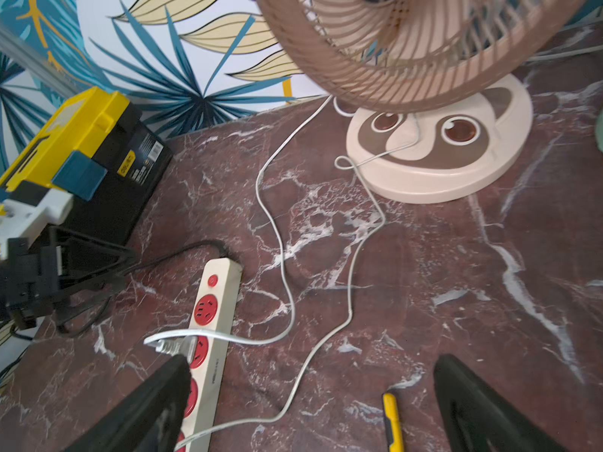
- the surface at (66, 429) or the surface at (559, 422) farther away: surface at (66, 429)
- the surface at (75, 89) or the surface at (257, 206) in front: surface at (257, 206)
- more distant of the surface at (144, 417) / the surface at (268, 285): surface at (268, 285)
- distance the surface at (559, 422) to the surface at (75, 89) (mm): 985
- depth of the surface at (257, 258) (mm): 379
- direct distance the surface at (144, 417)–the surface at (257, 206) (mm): 364
